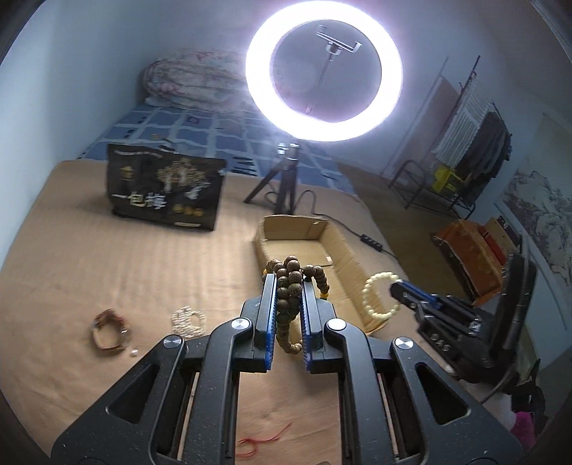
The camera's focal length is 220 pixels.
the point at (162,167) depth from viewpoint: 326 mm
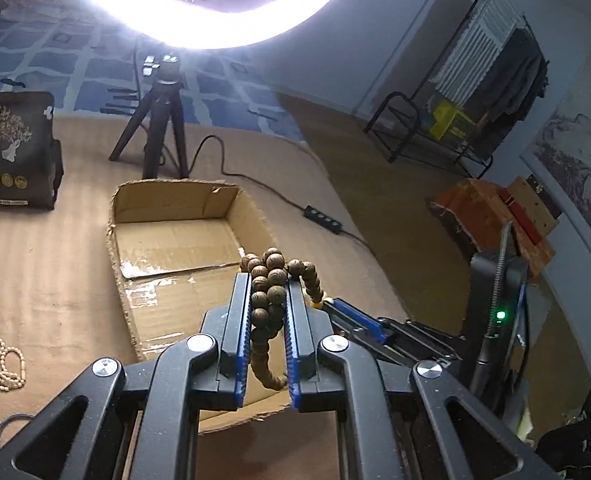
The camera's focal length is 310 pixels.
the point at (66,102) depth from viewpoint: 407 mm
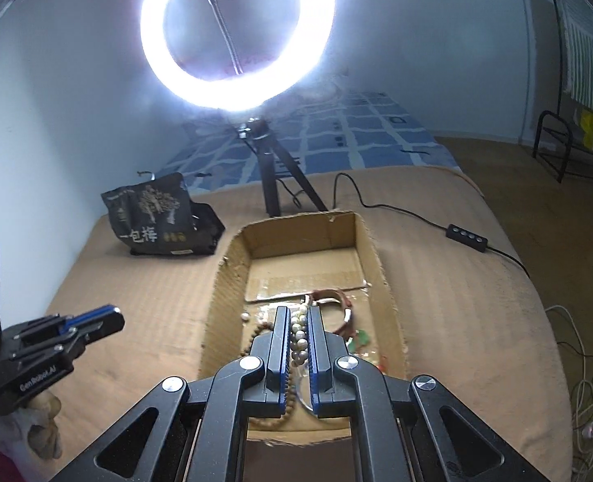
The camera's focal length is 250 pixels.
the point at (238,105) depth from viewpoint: 279 mm
